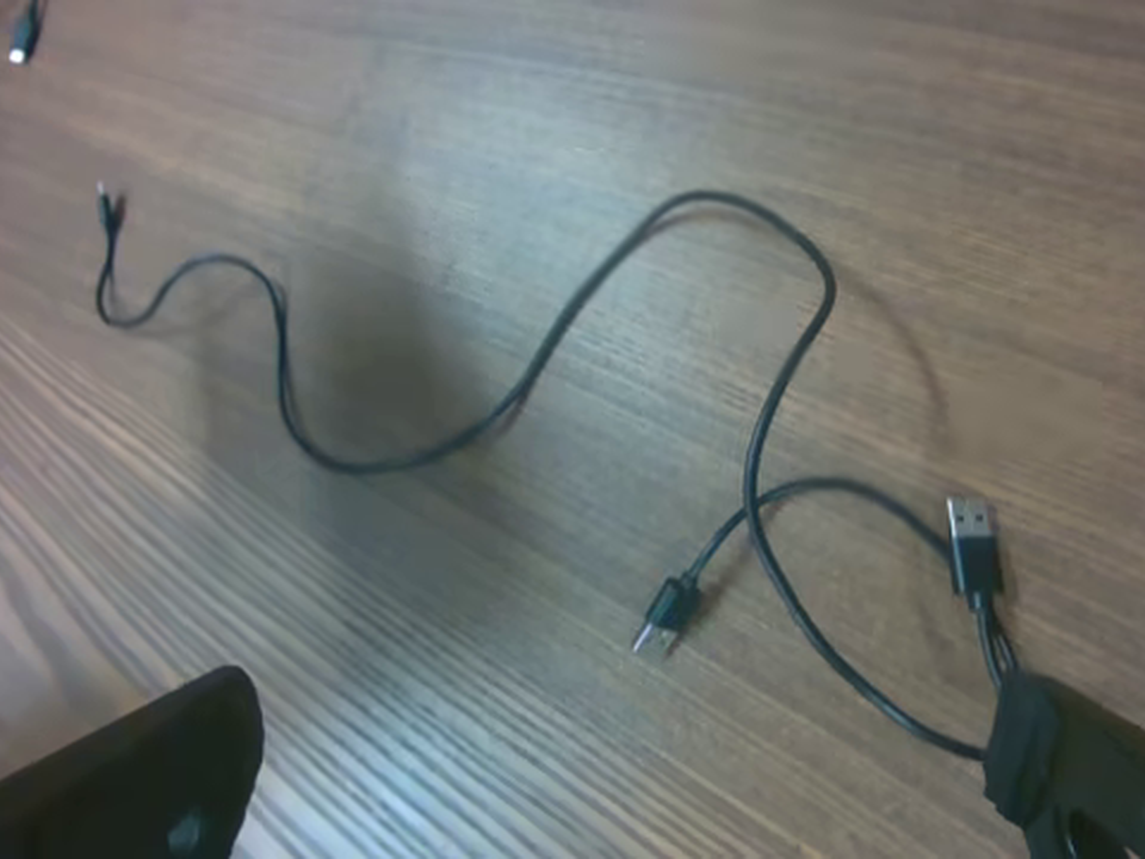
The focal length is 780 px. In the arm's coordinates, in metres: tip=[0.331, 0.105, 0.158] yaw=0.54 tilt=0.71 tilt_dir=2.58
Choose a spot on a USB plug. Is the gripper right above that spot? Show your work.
USB plug: at (972, 554)
Spot straight below the gripper: (826, 630)
Error right in the picture ≈ 0.046 m
Error up in the picture ≈ 0.024 m
Picture right, in the arm's axes = (cos(yaw), sin(yaw)) = (cos(0.54), sin(0.54)) = (0.858, 0.514)
Picture up, in the arm's axes = (-sin(yaw), cos(yaw)) = (-0.514, 0.858)
Move = error right * picture right + error up * picture up = 0.046 * (0.858, 0.514) + 0.024 * (-0.514, 0.858) = (0.027, 0.044) m
Target = tip + move = (0.331, 0.105) + (0.027, 0.044) = (0.358, 0.149) m
Length of the move = sqrt(0.027^2 + 0.044^2) = 0.052 m
Lined up (within 0.02 m)? 0.052 >= 0.02, so no
